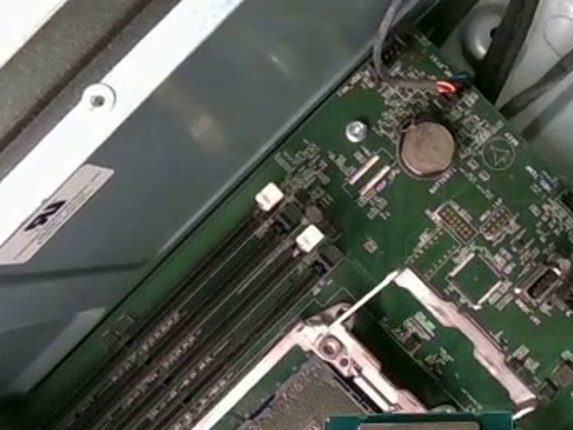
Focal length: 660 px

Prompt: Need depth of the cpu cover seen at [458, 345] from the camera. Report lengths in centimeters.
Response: Seen from the camera, the cpu cover seen at [458, 345] lies at a depth of 24.5 centimetres.

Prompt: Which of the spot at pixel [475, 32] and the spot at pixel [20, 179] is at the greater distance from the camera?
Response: Of the spot at pixel [475, 32] and the spot at pixel [20, 179], the more distant from the viewpoint is the spot at pixel [475, 32].

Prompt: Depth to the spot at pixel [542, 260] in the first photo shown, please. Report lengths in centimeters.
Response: The spot at pixel [542, 260] in the first photo shown is at a depth of 24.2 centimetres.

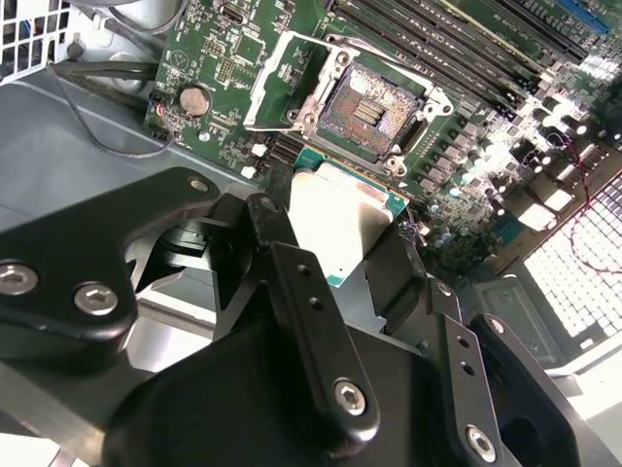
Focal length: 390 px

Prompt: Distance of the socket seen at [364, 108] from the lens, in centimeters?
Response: Looking through the camera, the socket seen at [364, 108] is about 27.1 centimetres away.

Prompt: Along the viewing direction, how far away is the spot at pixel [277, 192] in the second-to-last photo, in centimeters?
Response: The spot at pixel [277, 192] in the second-to-last photo sits 24.3 centimetres from the camera.

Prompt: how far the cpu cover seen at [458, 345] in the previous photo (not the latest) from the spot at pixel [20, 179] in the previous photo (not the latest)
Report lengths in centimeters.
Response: The segment joining the cpu cover seen at [458, 345] in the previous photo (not the latest) and the spot at pixel [20, 179] in the previous photo (not the latest) has a length of 18.1 centimetres.

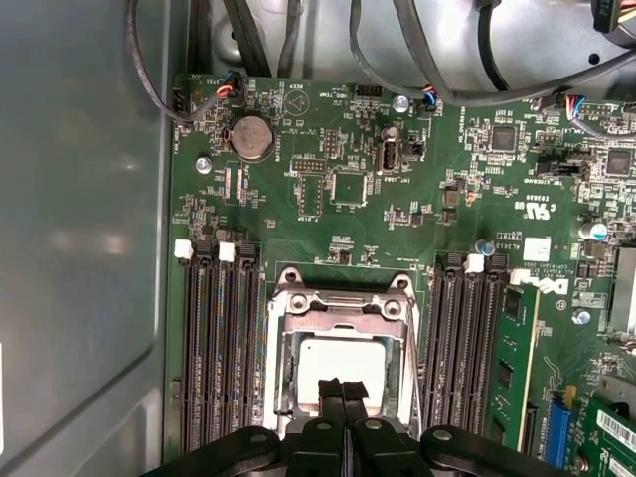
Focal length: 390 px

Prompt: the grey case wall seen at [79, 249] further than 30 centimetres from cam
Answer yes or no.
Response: no

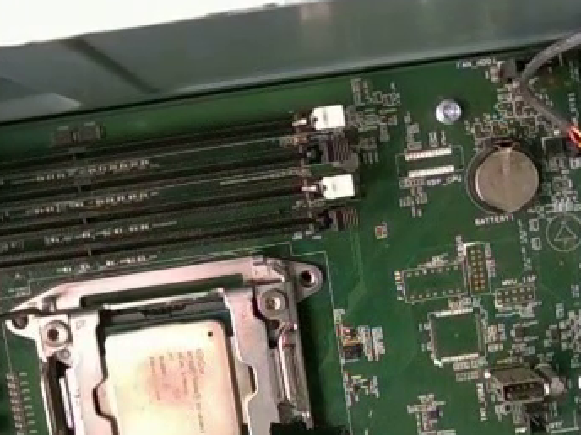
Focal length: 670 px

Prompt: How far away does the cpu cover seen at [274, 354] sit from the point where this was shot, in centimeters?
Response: The range from the camera to the cpu cover seen at [274, 354] is 21.2 centimetres.

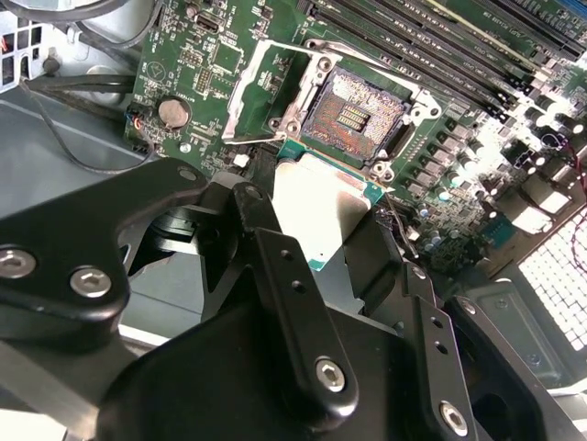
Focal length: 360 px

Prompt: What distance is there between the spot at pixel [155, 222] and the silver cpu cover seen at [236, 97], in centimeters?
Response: The spot at pixel [155, 222] and the silver cpu cover seen at [236, 97] sit about 16.4 centimetres from each other.

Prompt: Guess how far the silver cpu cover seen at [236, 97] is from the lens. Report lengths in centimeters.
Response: Looking through the camera, the silver cpu cover seen at [236, 97] is about 24.4 centimetres away.

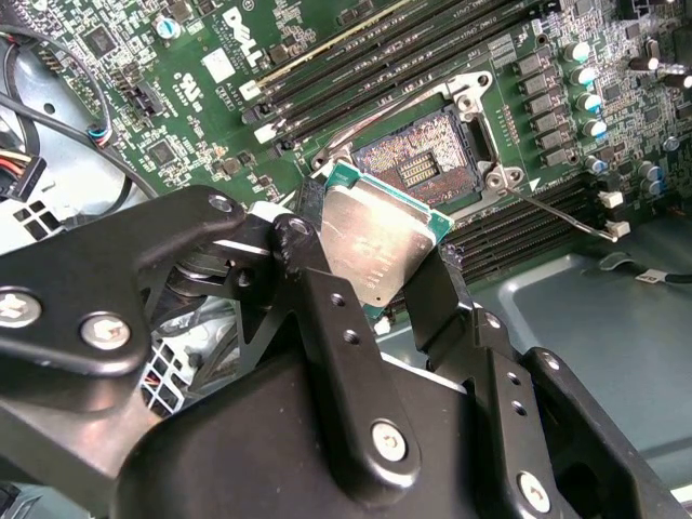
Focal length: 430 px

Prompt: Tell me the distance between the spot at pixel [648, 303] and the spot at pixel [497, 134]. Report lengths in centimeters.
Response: The 3D distance between the spot at pixel [648, 303] and the spot at pixel [497, 134] comes to 11.4 centimetres.

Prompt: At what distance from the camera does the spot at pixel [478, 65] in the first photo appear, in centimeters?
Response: As far as I can tell, the spot at pixel [478, 65] in the first photo is 26.1 centimetres from the camera.

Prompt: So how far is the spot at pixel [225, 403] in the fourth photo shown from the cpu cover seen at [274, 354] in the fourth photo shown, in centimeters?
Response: Measured in 3D, the distance from the spot at pixel [225, 403] in the fourth photo shown to the cpu cover seen at [274, 354] in the fourth photo shown is 2.2 centimetres.

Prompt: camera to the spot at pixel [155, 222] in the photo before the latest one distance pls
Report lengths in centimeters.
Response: The camera depth at the spot at pixel [155, 222] in the photo before the latest one is 10.3 centimetres.

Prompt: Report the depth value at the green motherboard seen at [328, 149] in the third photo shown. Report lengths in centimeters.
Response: The distance from the camera to the green motherboard seen at [328, 149] in the third photo shown comes out to 19.3 centimetres.

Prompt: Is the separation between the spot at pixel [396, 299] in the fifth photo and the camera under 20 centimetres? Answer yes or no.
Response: yes

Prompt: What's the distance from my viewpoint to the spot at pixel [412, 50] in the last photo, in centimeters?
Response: The camera depth at the spot at pixel [412, 50] in the last photo is 20.7 centimetres.

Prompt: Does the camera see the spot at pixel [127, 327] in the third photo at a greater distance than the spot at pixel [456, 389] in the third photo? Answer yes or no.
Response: no

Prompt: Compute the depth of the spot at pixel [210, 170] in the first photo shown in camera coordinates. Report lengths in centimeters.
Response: Along the camera's viewing axis, the spot at pixel [210, 170] in the first photo shown is 21.9 centimetres out.

